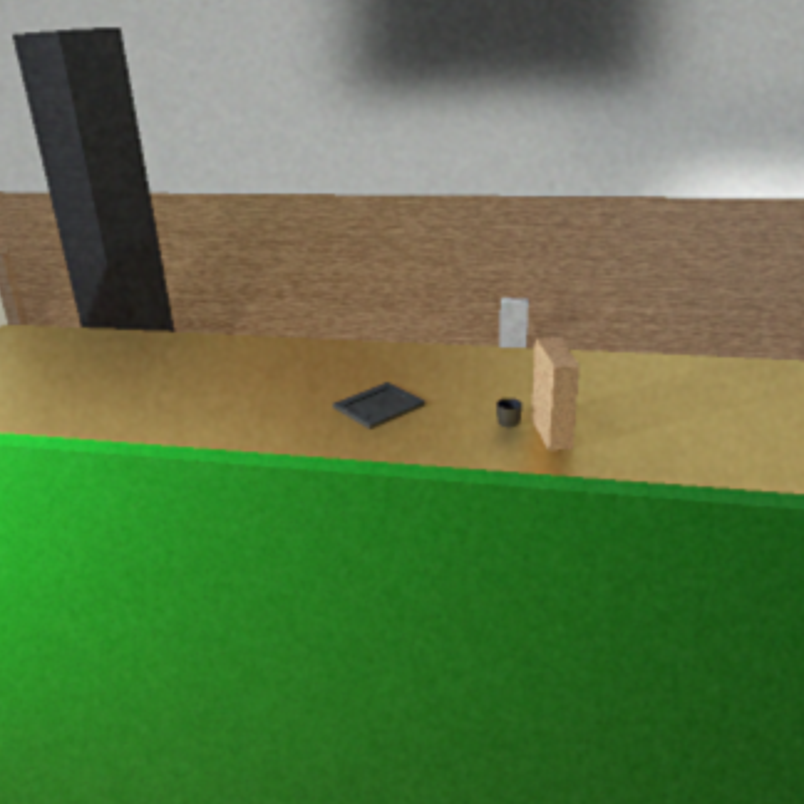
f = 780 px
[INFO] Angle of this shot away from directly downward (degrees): 62 degrees
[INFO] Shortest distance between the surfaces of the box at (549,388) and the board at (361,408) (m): 0.163 m
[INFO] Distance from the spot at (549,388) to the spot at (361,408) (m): 0.300 m
